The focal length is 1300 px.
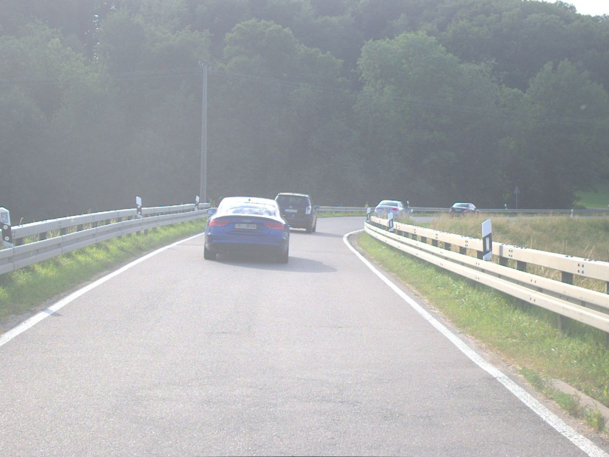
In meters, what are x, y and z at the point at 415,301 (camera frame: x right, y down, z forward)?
(1.53, 1.00, 17.89)

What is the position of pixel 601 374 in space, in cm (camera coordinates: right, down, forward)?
(236, 115, 1038)

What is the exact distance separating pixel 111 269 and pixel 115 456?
46.6 feet

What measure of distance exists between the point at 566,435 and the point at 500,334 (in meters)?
5.59

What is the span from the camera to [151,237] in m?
31.0

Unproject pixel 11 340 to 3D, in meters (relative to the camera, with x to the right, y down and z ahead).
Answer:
(-2.80, 1.07, 12.46)

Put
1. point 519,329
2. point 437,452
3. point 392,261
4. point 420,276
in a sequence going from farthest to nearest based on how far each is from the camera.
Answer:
point 392,261 → point 420,276 → point 519,329 → point 437,452

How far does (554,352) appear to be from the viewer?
39.4 feet

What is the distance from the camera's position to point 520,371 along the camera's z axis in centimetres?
1120

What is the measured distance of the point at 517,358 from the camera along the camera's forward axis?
39.7 ft

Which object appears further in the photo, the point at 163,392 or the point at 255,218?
the point at 255,218

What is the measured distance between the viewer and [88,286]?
18.1 metres

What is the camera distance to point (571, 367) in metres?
10.7

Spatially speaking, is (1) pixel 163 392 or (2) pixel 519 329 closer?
(1) pixel 163 392

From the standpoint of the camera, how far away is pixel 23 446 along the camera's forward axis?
7.40 metres

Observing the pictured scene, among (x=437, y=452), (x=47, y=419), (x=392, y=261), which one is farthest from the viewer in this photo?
(x=392, y=261)

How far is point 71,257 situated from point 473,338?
375 inches

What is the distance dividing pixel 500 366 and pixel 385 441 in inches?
154

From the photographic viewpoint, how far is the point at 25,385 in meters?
9.64

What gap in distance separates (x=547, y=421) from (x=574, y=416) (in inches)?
13.7

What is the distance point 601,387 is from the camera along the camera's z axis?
942cm

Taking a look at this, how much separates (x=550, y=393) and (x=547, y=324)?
12.7ft

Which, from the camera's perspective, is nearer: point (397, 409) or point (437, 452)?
point (437, 452)
